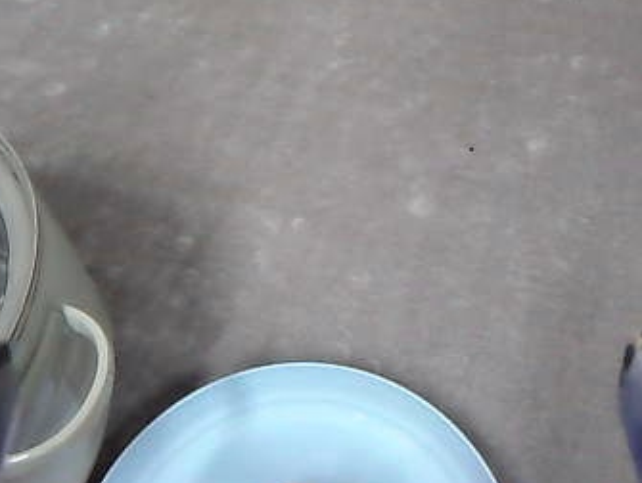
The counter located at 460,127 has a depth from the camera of 22.0 in.
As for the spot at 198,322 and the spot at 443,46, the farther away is the spot at 443,46.
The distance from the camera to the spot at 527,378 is 17.9 in.
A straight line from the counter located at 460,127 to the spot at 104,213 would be 9.2 in long.
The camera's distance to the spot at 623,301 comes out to 18.7 in.
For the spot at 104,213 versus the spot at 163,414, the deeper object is the spot at 104,213.
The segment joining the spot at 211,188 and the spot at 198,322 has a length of 3.8 in.
